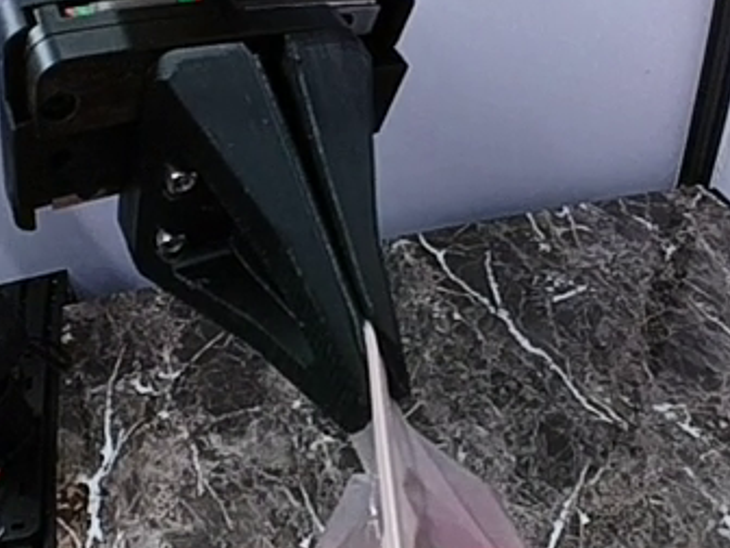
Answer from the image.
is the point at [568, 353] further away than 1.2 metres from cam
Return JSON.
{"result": false}
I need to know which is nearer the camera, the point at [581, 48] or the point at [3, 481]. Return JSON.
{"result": "point at [3, 481]"}
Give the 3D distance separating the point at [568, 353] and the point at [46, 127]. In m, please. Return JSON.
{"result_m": 0.519}
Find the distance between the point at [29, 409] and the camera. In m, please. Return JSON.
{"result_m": 0.528}
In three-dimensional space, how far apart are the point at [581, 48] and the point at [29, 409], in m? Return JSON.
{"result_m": 0.605}
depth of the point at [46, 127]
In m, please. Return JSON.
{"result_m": 0.137}
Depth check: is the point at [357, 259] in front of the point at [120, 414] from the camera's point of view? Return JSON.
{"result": true}
